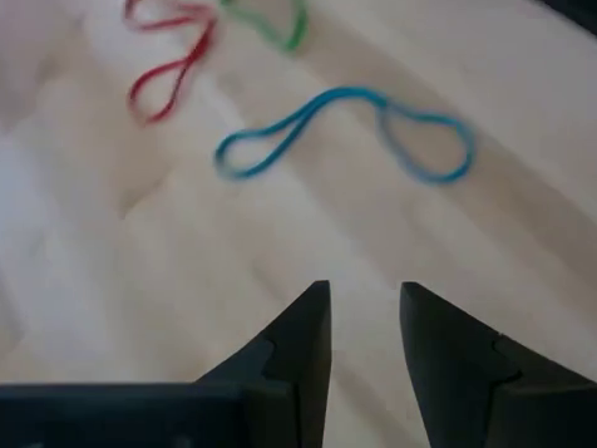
Is pixel (97, 346) farther from the camera than pixel (82, 87), or is it the other way around?
Pixel (82, 87)
What is the depth value of pixel (304, 63), in centimeters? Roughly is fine.
22 cm
Range to pixel (47, 306), in centimeters? Roughly is fine.
25 cm
